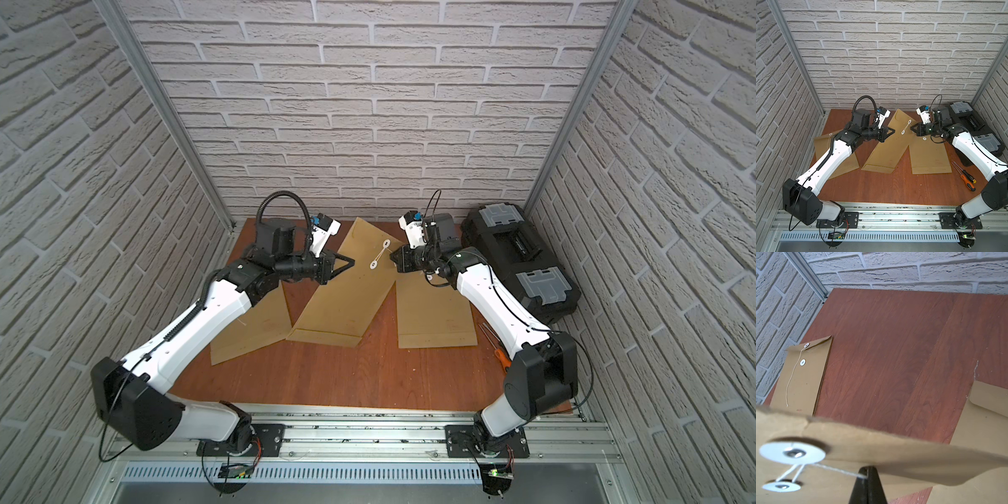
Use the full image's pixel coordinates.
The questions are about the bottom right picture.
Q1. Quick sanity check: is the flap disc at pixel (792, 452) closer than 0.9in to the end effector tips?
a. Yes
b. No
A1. b

